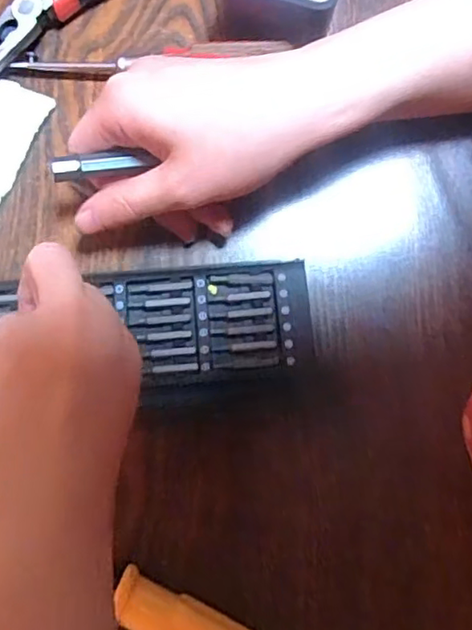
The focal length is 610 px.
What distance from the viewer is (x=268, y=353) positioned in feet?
0.861

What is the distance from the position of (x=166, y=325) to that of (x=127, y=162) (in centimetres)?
7.1

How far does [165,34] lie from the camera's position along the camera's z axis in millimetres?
289

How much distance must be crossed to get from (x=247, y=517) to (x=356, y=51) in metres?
0.195

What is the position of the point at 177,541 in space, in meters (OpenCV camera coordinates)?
(-0.024, 0.086, 0.264)

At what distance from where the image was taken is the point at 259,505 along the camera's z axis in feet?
0.891

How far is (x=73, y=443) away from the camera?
168 millimetres

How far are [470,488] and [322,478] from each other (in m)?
0.061

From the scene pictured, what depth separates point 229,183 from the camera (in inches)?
9.15

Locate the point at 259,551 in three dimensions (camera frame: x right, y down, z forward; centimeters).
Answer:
(0.9, 9.1, 26.9)

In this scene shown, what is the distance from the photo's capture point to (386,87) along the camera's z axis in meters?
0.222

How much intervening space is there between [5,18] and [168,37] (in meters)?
0.081

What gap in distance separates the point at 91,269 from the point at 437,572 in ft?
0.624

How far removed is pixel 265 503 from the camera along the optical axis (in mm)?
272

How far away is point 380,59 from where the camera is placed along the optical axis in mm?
227

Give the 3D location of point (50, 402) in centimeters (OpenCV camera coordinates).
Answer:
(-5.1, 2.2, 17.2)

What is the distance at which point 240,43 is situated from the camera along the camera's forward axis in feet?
0.881
